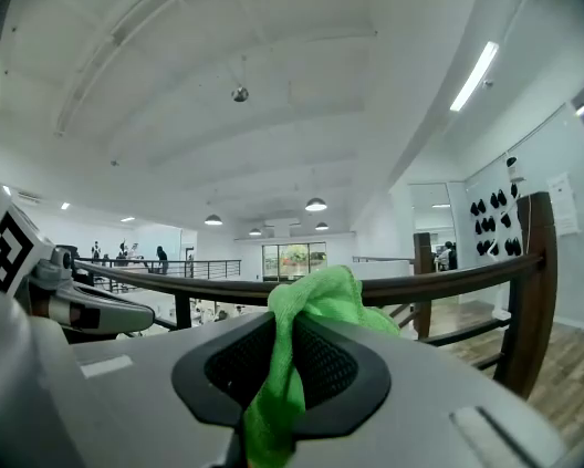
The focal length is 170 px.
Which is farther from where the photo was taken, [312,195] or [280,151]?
[312,195]

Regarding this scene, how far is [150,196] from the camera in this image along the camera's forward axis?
3841 mm

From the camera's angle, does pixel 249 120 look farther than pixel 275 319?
Yes

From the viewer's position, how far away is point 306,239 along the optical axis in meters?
6.473

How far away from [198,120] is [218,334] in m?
3.577

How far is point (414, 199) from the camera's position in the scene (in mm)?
2753

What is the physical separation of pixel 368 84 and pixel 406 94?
122.3 cm

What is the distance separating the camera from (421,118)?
1.053m

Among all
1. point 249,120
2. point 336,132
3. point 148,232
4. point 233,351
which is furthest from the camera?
point 148,232

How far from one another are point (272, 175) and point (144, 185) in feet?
12.241

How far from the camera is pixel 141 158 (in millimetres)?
2984

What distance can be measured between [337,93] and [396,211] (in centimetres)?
224.9

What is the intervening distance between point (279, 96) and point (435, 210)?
3.481 m

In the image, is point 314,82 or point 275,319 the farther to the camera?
point 314,82

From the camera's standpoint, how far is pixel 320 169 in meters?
4.253

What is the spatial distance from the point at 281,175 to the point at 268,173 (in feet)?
1.239

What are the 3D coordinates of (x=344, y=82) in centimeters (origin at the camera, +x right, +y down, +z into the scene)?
(81.5, -231.4, 193.4)

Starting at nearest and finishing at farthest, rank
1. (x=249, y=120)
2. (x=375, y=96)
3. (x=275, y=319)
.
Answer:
(x=275, y=319) < (x=375, y=96) < (x=249, y=120)

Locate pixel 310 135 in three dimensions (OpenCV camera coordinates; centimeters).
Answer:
(38.1, -202.7, 310.2)

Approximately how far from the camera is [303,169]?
424.7cm

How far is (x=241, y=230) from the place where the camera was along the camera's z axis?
6.621 m

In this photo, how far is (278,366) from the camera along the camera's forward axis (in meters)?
0.096

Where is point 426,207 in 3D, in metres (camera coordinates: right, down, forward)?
(2.588, -0.494, 2.674)
